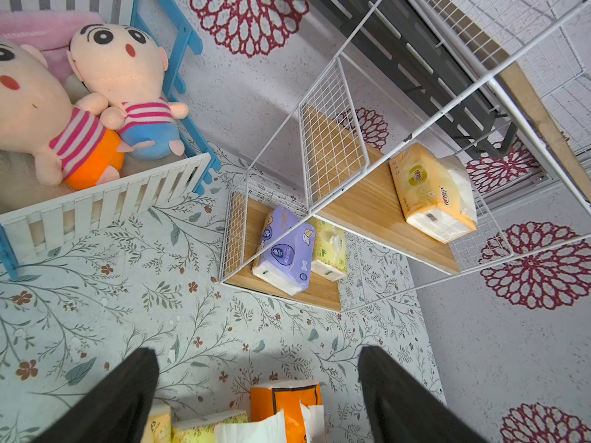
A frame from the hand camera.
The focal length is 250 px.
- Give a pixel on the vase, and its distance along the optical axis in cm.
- not in view
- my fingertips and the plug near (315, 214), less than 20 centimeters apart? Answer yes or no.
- no plug visible
